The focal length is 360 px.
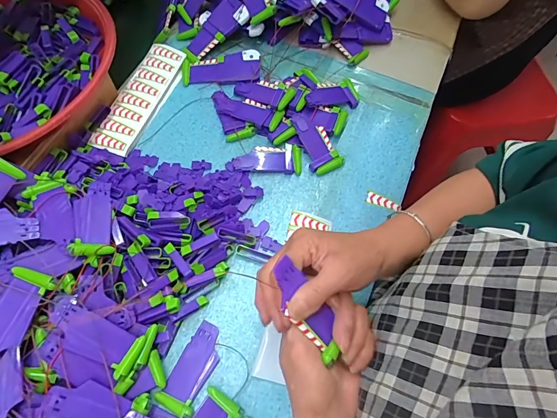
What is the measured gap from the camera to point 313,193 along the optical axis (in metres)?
0.480

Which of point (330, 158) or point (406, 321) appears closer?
point (406, 321)

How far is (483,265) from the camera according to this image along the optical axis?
0.272 metres

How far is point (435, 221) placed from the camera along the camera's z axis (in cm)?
39.4

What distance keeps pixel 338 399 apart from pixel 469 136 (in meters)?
0.821

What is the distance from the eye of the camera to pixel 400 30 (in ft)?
2.004

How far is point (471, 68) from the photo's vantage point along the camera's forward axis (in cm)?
74.1

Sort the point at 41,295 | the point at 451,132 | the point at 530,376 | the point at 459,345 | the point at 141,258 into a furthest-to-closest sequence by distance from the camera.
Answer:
the point at 451,132
the point at 141,258
the point at 41,295
the point at 459,345
the point at 530,376

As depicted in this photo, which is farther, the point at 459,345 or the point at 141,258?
the point at 141,258

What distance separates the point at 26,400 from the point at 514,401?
38.6 cm

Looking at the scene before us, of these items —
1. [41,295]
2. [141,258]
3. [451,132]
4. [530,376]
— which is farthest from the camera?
[451,132]

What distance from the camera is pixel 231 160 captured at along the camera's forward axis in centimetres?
48.9

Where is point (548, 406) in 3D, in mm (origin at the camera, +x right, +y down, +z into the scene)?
(125, 92, 176)

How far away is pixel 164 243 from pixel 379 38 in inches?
18.18

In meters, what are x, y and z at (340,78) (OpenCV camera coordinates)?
(0.098, -0.206, 0.566)

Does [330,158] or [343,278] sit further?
[330,158]

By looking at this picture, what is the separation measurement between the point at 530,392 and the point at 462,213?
23.0 cm

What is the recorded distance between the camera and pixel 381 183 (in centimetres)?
49.2

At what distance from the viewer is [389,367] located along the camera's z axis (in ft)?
0.944

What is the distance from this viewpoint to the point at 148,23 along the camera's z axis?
655 mm

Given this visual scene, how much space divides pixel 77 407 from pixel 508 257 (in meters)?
0.382

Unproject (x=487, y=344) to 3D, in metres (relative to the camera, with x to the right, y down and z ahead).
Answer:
(0.137, 0.088, 0.246)

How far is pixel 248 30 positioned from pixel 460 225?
0.424m
